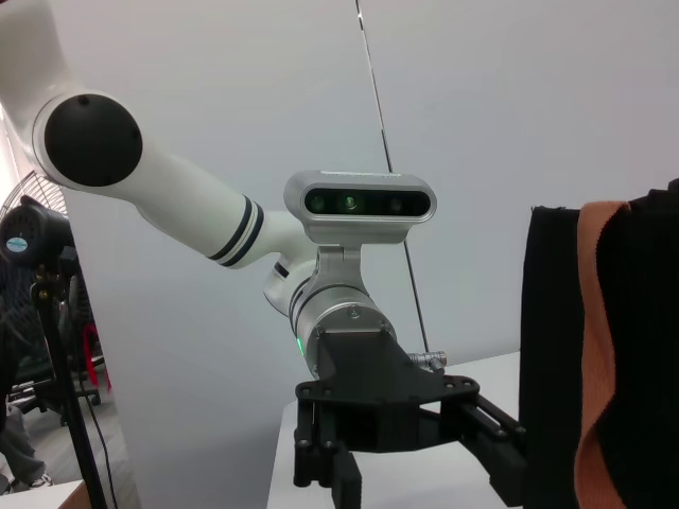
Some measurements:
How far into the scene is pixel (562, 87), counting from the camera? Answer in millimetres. Around 773 millimetres.
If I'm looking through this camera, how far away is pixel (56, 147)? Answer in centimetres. Around 40.0 centimetres.
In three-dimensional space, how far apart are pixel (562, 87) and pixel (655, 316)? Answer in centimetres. Around 56.2 centimetres.
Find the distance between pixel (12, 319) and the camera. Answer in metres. Around 2.060 metres.
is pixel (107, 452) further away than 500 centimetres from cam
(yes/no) No.
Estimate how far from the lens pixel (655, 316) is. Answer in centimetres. Around 27.6 centimetres.
